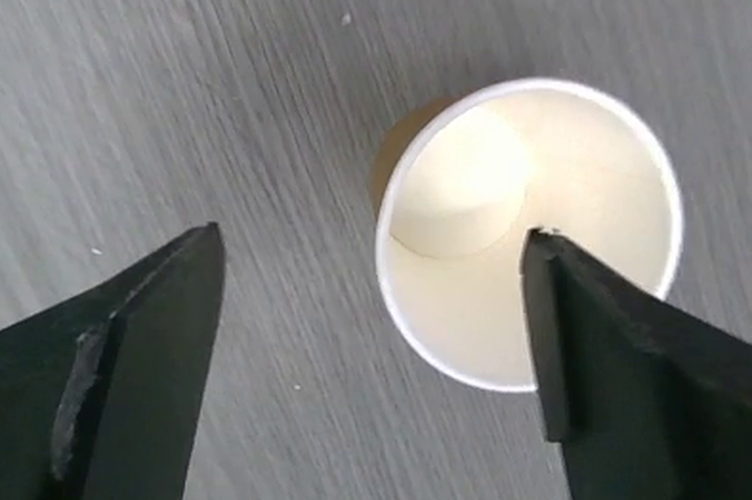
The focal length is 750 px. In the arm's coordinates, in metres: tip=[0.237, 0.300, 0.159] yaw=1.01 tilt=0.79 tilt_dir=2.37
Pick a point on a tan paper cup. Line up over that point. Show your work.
Tan paper cup: pixel (510, 159)
Where the gripper would land: (308, 168)
Error right in the picture ≈ 0.079 m
Error up in the picture ≈ 0.002 m
Picture right, in the arm's axes = (cos(yaw), sin(yaw)) = (cos(1.01), sin(1.01)) = (0.532, 0.847)
Picture up, in the arm's axes = (-sin(yaw), cos(yaw)) = (-0.847, 0.532)
Move = error right × picture right + error up × picture up = 0.079 × (0.532, 0.847) + 0.002 × (-0.847, 0.532) = (0.040, 0.068) m
New position = tip + move = (0.237, 0.300) + (0.040, 0.068) = (0.277, 0.368) m
Length of the move = √(0.040² + 0.068²) = 0.079 m
Lined up before moving (within 0.02 m)? 0.079 ≥ 0.02, so no
